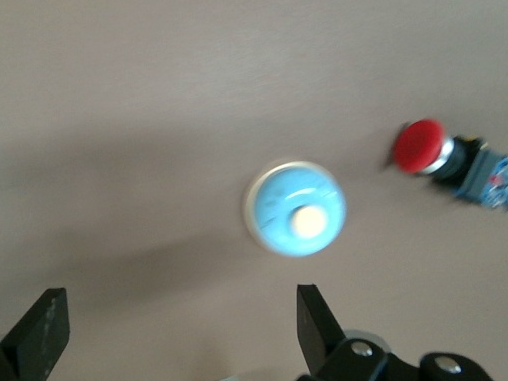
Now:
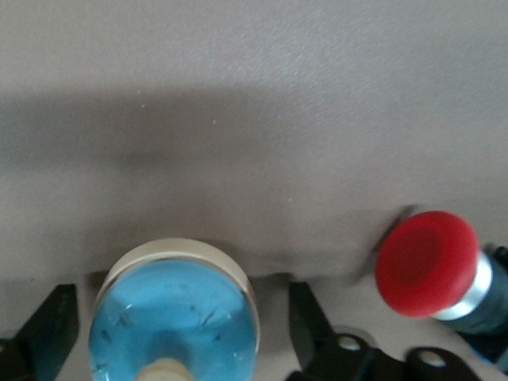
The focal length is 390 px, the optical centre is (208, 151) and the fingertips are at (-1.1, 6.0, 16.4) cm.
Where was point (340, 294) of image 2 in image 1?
[376, 177]
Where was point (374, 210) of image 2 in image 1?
[388, 129]
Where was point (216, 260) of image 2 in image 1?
[312, 166]
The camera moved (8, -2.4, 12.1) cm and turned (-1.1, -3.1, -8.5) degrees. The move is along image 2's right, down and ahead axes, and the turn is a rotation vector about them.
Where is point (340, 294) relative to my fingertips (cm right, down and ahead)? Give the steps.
Same point in image 1: (376, 177)
Lens distortion: small
With the camera's turn undone = (376, 177) rotated by (1.1, 3.1, 8.5) degrees = (396, 197)
Shift in y = 197 - 294 = -97 px
Pixels from centre = 197 - 151 = 46 px
Depth = (focal length * move down - pixels from centre * move ahead) / shift = (390 * (-2.4) - 46 * 12.1) / (-97) = (-936 - 556.6) / (-97) = -1492.6 / (-97) = 15.4 cm
Right of the camera = (x - centre x) * depth / focal length = (340 - 208) * 15.4 / 390 = 5.2 cm
Down from the camera = (y - centre y) * depth / focal length = (294 - 151) * 15.4 / 390 = 5.6 cm
From the fingertips = (right, down, depth) - fingertips = (5.2, 5.6, 15.4) - (-1.1, 6.0, 16.4) = (6.3, -0.4, -1.0) cm
Would the fingertips close on that exact spot? no
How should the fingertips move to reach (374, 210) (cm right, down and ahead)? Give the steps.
Same point in image 1: (388, 129)
Lens distortion: small
With the camera's turn undone = (388, 129) rotated by (1.1, 3.1, 8.5) degrees = (416, 150)
Shift in y = 150 - 210 = -60 px
Pixels from centre = 150 - 151 = -1 px
Depth = (focal length * move down - pixels from centre * move ahead) / shift = (390 * (-2.4) - (-1) * 12.1) / (-60) = (-936 - (-12.1)) / (-60) = -923.9 / (-60) = 15.4 cm
Right of the camera = (x - centre x) * depth / focal length = (374 - 208) * 15.4 / 390 = 6.6 cm
Down from the camera = (y - centre y) * depth / focal length = (210 - 151) * 15.4 / 390 = 2.3 cm
From the fingertips = (right, down, depth) - fingertips = (6.6, 2.3, 15.4) - (-1.1, 6.0, 16.4) = (7.7, -3.7, -1.0) cm
Would the fingertips close on that exact spot? no
